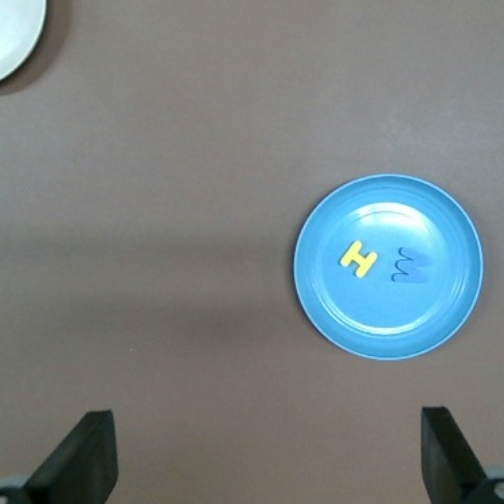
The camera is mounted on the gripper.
> If we only count the gripper's forward direction, how far is the blue plate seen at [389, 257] from the fingertips?
15.7 inches
> Tell me if the tool tip is pointed at the blue plate with no more than 1.9 inches of miss.
Nope
